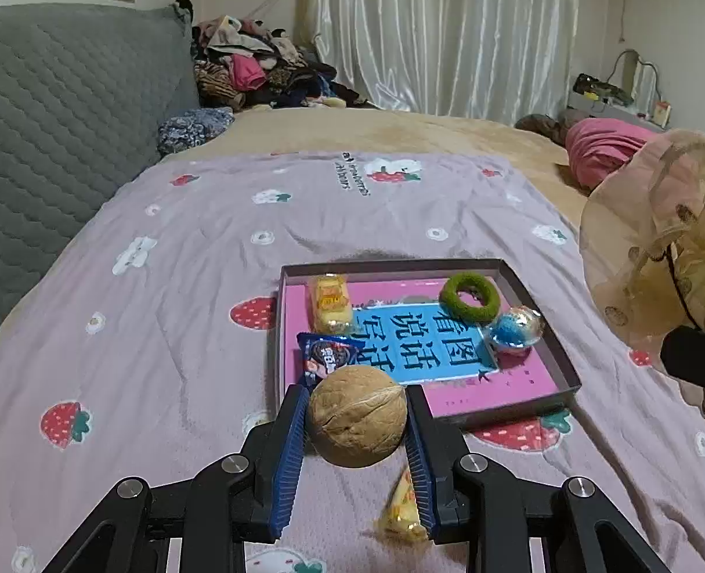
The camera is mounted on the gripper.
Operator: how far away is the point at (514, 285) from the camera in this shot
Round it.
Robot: That's 45 cm.
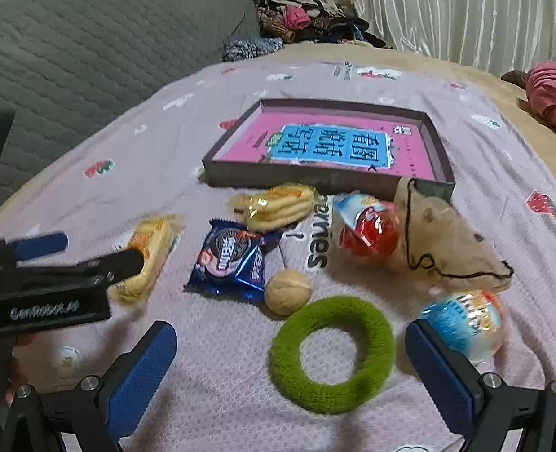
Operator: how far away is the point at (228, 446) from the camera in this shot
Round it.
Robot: That's 12 cm.
